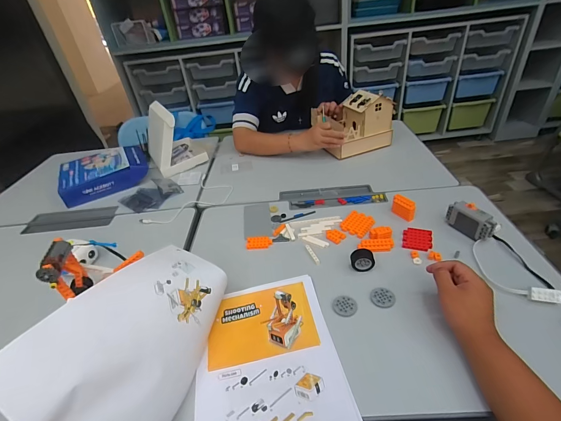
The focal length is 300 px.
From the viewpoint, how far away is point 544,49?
2.080 metres

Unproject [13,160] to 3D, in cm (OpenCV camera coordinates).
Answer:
(-156.6, -29.3, 177.1)

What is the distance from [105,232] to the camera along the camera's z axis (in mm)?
734

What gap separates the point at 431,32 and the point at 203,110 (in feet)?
5.024

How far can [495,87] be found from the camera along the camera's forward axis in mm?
2042

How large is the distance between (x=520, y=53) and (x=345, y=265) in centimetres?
219.1

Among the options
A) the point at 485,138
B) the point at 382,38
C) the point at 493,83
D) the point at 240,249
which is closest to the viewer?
the point at 240,249

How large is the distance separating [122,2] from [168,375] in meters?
2.198

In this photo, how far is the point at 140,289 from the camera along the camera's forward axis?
441 mm

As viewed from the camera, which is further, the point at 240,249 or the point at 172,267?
the point at 240,249

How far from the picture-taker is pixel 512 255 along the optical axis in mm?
572

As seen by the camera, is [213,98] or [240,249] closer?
[240,249]

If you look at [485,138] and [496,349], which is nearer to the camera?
[496,349]

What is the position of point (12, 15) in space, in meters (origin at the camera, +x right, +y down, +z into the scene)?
(-1.336, -0.972, 1.507)

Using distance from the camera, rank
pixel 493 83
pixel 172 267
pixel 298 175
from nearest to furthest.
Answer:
1. pixel 172 267
2. pixel 298 175
3. pixel 493 83

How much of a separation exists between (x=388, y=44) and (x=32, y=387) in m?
2.114

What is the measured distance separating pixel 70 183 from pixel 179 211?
35.5 cm

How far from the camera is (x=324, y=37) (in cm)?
184.2

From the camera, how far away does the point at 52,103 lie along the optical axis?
71.26 inches

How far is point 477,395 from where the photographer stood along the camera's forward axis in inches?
15.57

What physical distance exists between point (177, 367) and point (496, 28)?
241.5 cm

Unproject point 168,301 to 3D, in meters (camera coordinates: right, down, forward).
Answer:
(-0.165, 0.134, 0.447)

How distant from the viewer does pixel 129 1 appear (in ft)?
6.043
